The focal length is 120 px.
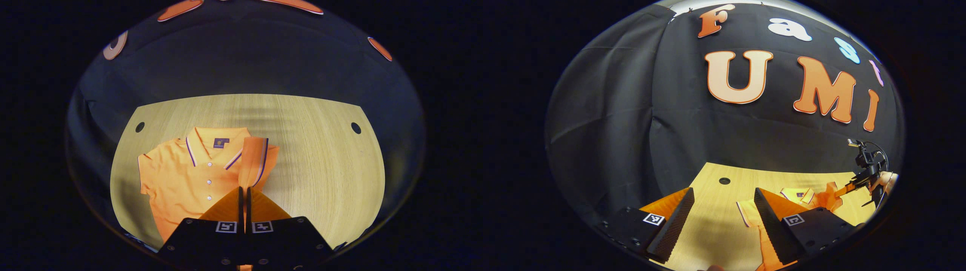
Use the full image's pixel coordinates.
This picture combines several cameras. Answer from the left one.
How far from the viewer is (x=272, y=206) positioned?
9.9 centimetres

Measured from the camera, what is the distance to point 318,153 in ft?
0.901

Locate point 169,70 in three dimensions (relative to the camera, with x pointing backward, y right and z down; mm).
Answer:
(-277, -230, -246)

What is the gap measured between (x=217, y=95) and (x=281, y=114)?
0.239 metres

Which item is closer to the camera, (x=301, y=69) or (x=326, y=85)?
(x=301, y=69)

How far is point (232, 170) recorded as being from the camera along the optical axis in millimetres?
267

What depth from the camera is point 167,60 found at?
23.3 cm

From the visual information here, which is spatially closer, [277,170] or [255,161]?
[255,161]

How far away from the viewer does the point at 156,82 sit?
31.8 centimetres

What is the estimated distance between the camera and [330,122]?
32.4cm

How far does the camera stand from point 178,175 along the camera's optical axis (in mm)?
262

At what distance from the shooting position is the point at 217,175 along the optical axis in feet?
0.861

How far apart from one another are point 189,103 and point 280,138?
13.42 inches

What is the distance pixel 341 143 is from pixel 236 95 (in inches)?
15.74

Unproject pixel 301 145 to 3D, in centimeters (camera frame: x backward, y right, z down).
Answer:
(-29.3, 15.8, 1.9)

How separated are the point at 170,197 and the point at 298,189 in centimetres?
30.6

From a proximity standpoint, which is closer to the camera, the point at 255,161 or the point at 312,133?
the point at 255,161
